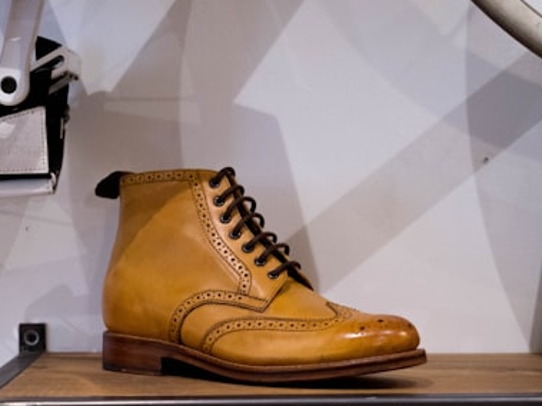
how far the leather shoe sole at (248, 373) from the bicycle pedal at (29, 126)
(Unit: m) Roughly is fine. Around 0.29 m
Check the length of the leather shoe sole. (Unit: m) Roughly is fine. Around 0.27 m
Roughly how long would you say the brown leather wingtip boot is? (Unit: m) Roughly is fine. Around 0.30 m
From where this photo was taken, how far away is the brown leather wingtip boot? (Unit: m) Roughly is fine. Around 1.14 m
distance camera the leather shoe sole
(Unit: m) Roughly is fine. Around 1.10 m
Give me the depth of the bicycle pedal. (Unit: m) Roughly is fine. Around 1.20 m
